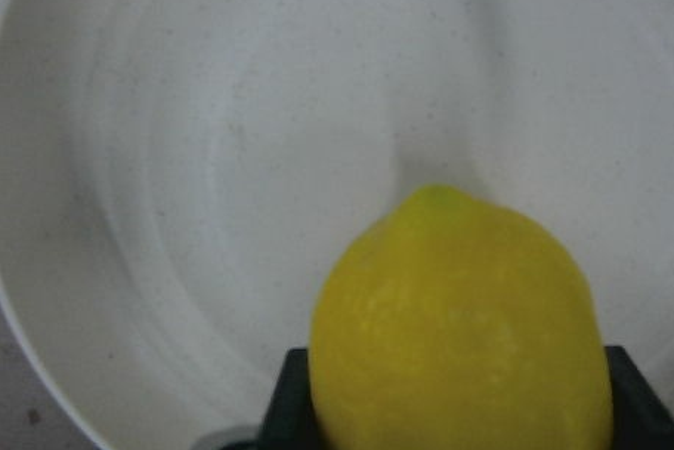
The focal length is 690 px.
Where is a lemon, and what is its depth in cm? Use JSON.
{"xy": [457, 366], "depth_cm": 11.5}
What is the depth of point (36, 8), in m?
0.129
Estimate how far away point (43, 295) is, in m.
0.152
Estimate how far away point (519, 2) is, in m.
0.149
